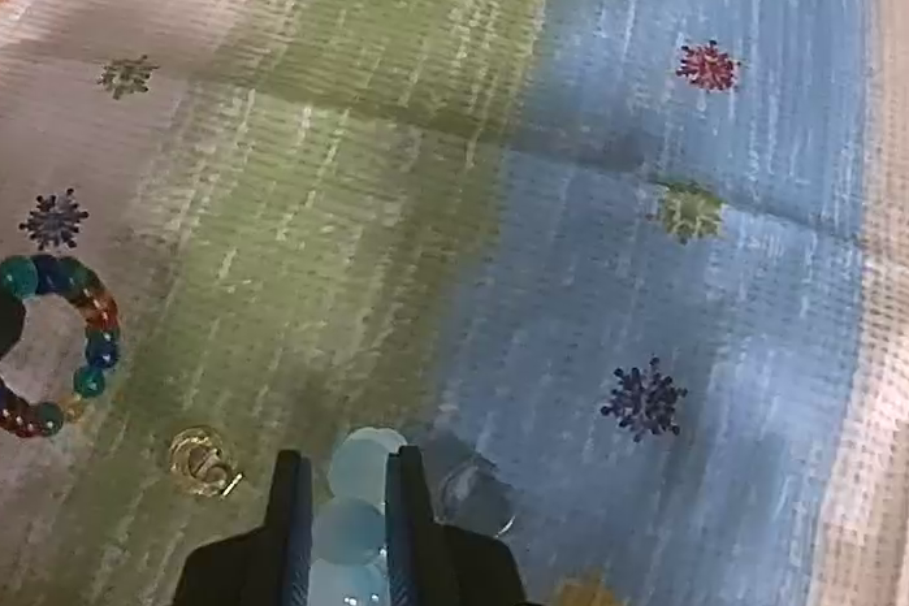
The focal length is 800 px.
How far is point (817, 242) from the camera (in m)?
0.213
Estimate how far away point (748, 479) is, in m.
0.192
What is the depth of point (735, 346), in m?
0.206
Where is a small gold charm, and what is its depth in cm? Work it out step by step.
Pixel: (204, 463)
Edge pixels: (181, 431), (221, 499)
Apparent size = √((221 − 181)² + (499 − 431)²) = 79 px
True size ≈ 2.2 cm
Depth = focal length × true size ÷ apparent size = 800 × 2.2 ÷ 79 = 22.3 cm
